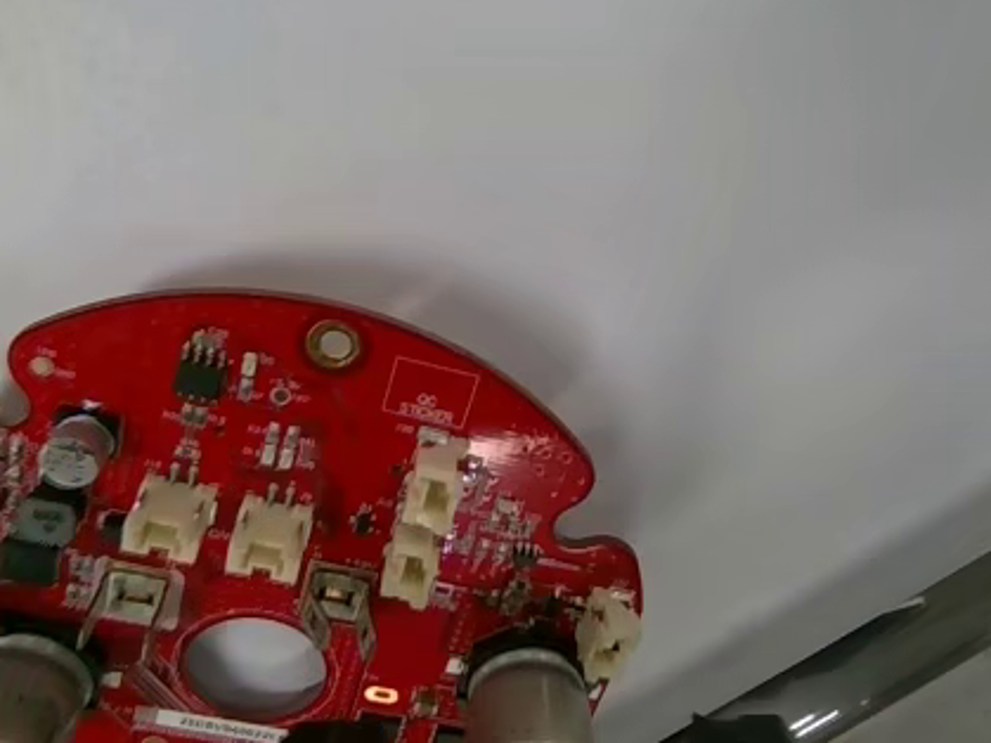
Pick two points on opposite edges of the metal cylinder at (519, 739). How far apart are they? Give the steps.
Physical size ≈ 1.5 cm
Opposite edges: (467, 739), (592, 739)
Apparent size = 592 - 467 = 125 px
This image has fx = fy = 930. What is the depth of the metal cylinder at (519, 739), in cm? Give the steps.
Depth = focal length × physical size / apparent size = 930 × 1.5 / 125 = 11.2 cm
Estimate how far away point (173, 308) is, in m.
0.10
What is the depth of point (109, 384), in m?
0.10
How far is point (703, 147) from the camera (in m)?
0.11
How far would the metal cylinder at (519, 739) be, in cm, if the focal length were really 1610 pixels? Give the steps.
Depth = focal length × physical size / apparent size = 1610 × 1.5 / 125 = 19.3 cm
